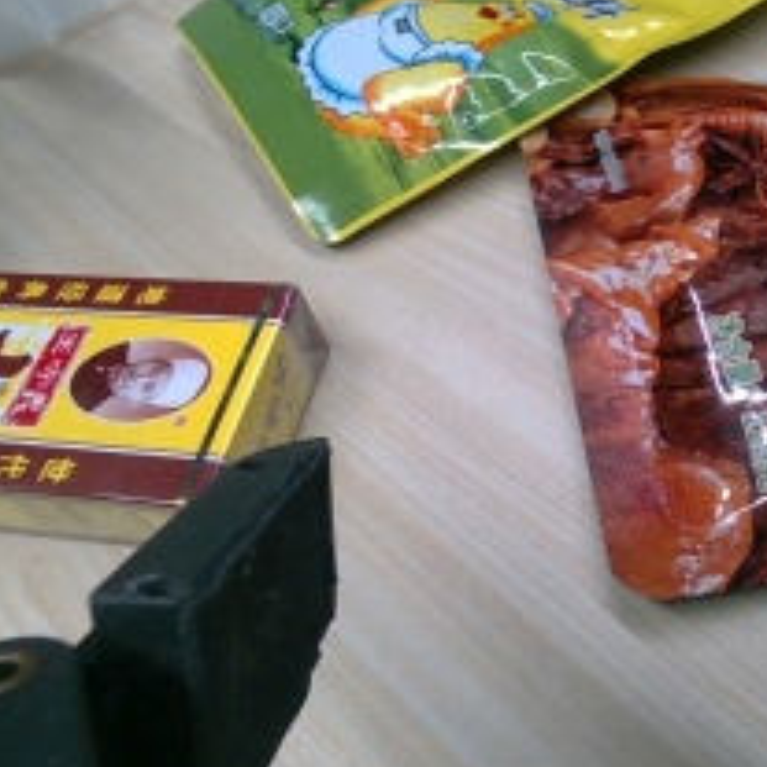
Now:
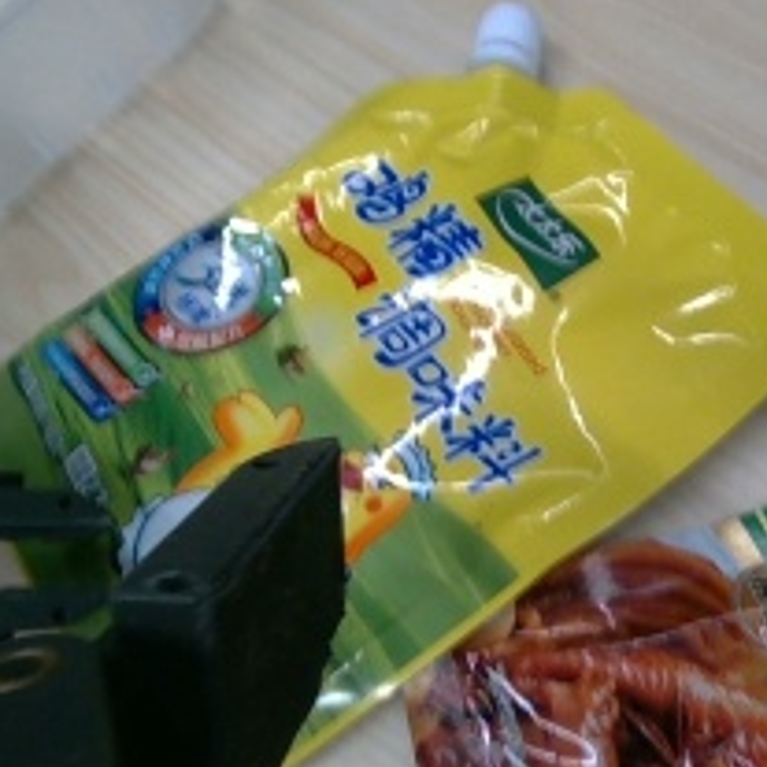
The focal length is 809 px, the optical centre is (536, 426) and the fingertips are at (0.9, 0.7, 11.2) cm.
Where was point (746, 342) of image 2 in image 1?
out of view
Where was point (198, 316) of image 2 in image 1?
out of view
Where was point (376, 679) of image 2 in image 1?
[498, 134]
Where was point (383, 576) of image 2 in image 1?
[512, 64]
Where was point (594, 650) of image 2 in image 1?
[682, 114]
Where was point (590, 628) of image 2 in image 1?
[678, 110]
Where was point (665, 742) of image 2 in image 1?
[743, 152]
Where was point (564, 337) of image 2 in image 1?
out of view
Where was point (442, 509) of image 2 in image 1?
[562, 26]
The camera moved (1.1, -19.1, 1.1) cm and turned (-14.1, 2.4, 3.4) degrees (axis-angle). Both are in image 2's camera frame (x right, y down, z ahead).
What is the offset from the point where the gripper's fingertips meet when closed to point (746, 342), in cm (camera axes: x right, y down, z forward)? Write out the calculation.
Match in image 1: out of view, so can't triangulate
Depth by eye ~ 19.5 cm
Right of the camera = (x - centre x) * depth / focal length = (746 - 536) * 19.5 / 809 = 5.1 cm
Down from the camera = (y - centre y) * depth / focal length = (342 - 426) * 19.5 / 809 = -2.0 cm
From the fingertips = (right, down, depth) - fingertips = (5.1, -2.0, 19.5) - (0.9, 0.7, 11.2) = (4.2, -2.7, 8.3) cm
Would the fingertips close on that exact spot? no
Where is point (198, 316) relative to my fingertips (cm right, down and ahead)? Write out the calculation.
Match in image 1: out of view, so can't triangulate
Depth by eye ~ 21.1 cm
Right of the camera = (x - centre x) * depth / focal length = (198 - 536) * 21.1 / 809 = -8.8 cm
Down from the camera = (y - centre y) * depth / focal length = (316 - 426) * 21.1 / 809 = -2.9 cm
From the fingertips = (right, down, depth) - fingertips = (-8.8, -2.9, 21.1) - (0.9, 0.7, 11.2) = (-9.7, -3.6, 9.9) cm
Would the fingertips close on that exact spot? no
